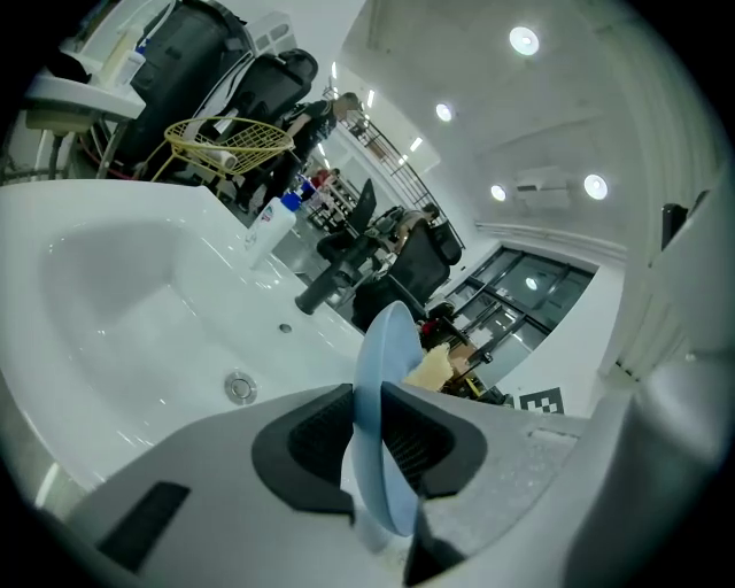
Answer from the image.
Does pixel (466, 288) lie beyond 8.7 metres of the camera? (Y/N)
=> N
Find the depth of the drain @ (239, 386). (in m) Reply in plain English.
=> The drain @ (239, 386) sits about 0.23 metres away.
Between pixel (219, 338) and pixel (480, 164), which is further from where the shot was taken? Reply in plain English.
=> Pixel (480, 164) is further away.
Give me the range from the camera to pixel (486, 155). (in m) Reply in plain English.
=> Around 3.53 metres.
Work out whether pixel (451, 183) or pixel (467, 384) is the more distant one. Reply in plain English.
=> Pixel (451, 183), by depth.
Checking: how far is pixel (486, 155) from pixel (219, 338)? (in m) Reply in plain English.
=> It comes to 6.43 metres.
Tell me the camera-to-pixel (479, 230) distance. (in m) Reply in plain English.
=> Maybe 5.49 metres.
